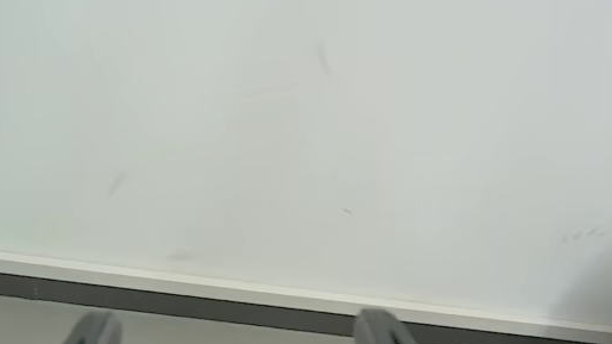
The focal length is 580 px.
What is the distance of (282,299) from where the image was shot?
769mm

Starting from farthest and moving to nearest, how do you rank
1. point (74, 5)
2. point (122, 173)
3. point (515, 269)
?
point (515, 269)
point (122, 173)
point (74, 5)

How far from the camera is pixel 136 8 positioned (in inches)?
23.19

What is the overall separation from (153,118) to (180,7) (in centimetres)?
11.9

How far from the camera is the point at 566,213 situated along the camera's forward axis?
754 mm

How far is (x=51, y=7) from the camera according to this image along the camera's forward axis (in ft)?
1.902

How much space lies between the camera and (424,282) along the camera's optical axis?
78.9cm

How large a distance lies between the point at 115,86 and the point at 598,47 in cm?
49.8

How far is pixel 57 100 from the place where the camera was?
2.042 ft

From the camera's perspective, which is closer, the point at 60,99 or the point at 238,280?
the point at 60,99

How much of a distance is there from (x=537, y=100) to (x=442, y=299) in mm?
284

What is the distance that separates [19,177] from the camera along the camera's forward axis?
65.8 centimetres

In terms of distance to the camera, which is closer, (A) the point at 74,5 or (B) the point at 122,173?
(A) the point at 74,5

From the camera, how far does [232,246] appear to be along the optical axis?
0.733 m

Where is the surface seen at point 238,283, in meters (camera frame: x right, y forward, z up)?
(-0.090, 0.760, -0.148)

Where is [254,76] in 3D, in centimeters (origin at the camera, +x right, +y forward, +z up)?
(-5.5, 63.4, 9.8)

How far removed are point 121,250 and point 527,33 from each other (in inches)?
20.29

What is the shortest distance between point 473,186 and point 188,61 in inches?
14.19

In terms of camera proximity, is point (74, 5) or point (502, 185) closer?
point (74, 5)

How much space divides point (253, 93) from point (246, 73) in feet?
0.075

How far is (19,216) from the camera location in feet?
2.240

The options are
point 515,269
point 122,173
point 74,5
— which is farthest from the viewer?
point 515,269

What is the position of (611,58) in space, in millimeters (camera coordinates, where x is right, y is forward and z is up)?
(309, 664, 111)
